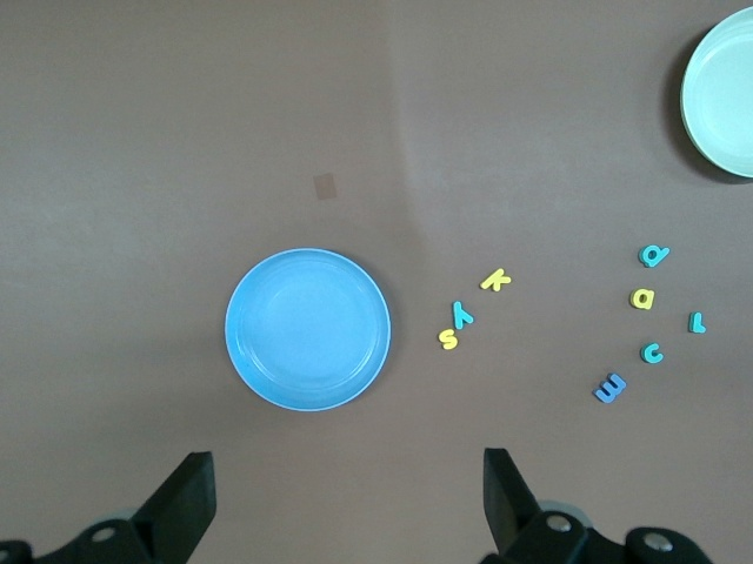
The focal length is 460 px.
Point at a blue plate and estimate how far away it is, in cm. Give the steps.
Pixel: (307, 322)
Endpoints: (226, 330), (390, 330)
Size in pixels = 390 - 226 = 164 px
Physical size ~ 19.6 cm
Depth = focal length * physical size / size in pixels = 460 * 19.6 / 164 = 55.0 cm
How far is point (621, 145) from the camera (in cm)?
55.6
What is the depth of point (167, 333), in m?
0.570
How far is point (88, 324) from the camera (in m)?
0.567
